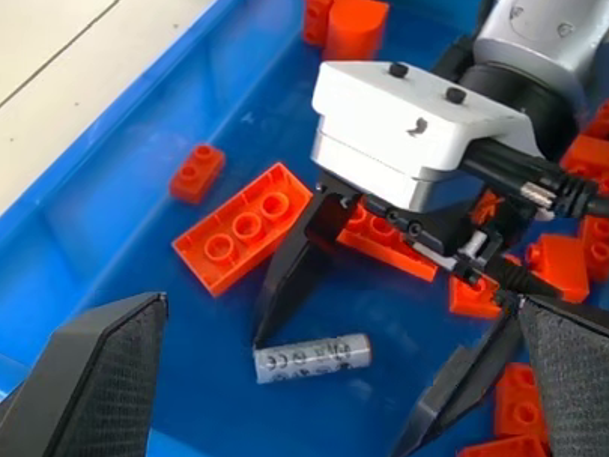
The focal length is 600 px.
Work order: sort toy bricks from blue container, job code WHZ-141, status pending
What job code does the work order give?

WHZ-141

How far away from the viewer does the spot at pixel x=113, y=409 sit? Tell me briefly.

Approximately 74 millimetres.

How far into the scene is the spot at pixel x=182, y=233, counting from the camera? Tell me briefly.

263 millimetres from the camera.

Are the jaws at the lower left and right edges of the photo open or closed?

They are open, with a wide gap between them.

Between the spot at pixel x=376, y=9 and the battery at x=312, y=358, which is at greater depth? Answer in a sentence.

It's the spot at pixel x=376, y=9.

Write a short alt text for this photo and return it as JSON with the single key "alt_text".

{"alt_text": "A robot gripper with a white body and black fingers reaches into a blue container holding red toy bricks and a small silver cylinder."}

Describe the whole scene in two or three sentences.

A robotic gripper with a white body and black fingers hangs over a blue container. Red toy bricks are scattered inside, along with a small silver cylinder with dark markings. Two dark gripper jaws show at the lower left and right edges, and a pale surface is visible at the upper left.

